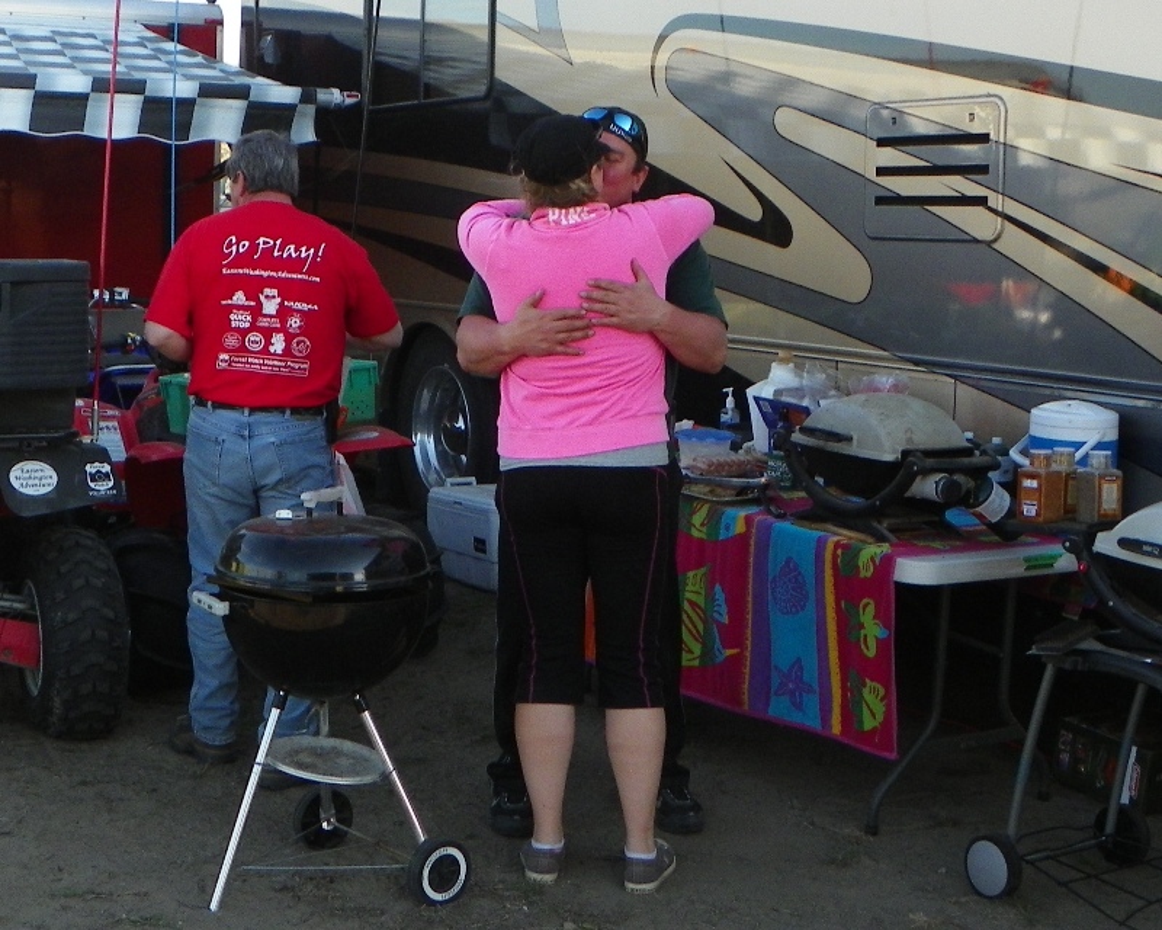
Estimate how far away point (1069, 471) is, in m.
4.301
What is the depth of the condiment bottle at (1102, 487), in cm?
426.2
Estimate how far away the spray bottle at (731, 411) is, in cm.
546.9
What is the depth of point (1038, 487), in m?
4.270
